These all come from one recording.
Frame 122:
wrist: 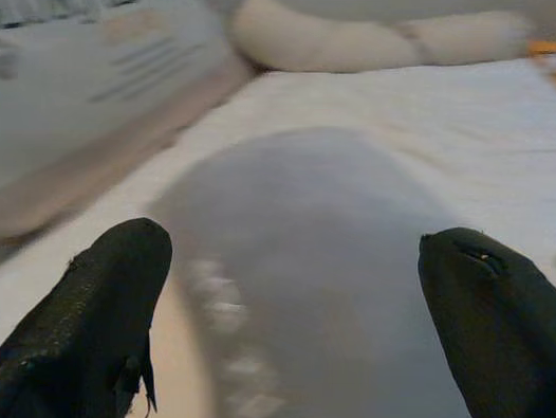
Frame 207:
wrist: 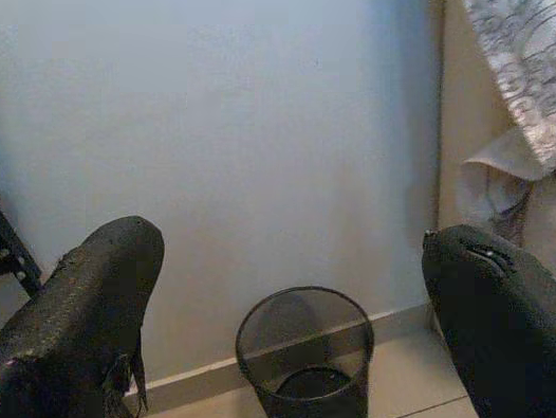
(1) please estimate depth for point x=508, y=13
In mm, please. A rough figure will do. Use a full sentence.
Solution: The estimated depth of point x=508, y=13 from the camera is 511 millimetres.
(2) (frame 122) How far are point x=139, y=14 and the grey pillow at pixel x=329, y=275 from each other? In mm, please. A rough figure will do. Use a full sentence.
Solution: The actual distance between point x=139, y=14 and the grey pillow at pixel x=329, y=275 is close to 769 millimetres.
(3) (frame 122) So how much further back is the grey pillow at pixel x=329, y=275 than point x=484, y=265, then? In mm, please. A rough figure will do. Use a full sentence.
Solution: The distance from the camera to the grey pillow at pixel x=329, y=275 minus the distance to point x=484, y=265 comes out to 174 millimetres.
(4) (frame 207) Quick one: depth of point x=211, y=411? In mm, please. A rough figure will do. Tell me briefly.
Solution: Point x=211, y=411 lies at roughly 991 millimetres from the camera.
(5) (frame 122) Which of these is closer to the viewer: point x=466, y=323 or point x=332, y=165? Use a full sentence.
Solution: The nearer to the camera, of point x=466, y=323 and point x=332, y=165, is point x=466, y=323.
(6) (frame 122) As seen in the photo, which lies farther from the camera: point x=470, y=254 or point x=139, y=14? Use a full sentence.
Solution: Between point x=470, y=254 and point x=139, y=14, the greater distance from the camera belongs to point x=139, y=14.
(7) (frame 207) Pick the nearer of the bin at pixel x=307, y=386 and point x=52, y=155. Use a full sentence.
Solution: Between the bin at pixel x=307, y=386 and point x=52, y=155, the one more in the foreground is point x=52, y=155.
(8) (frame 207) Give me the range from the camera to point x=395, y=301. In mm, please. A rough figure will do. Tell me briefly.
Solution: Point x=395, y=301 lies at roughly 1011 millimetres from the camera.
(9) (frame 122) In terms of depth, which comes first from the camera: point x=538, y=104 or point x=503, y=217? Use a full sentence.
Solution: Measured from the camera, the closer of point x=538, y=104 and point x=503, y=217 is point x=503, y=217.
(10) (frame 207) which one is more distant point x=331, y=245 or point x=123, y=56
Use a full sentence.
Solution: Depth comparison of point x=331, y=245 and point x=123, y=56: the farther is point x=331, y=245.
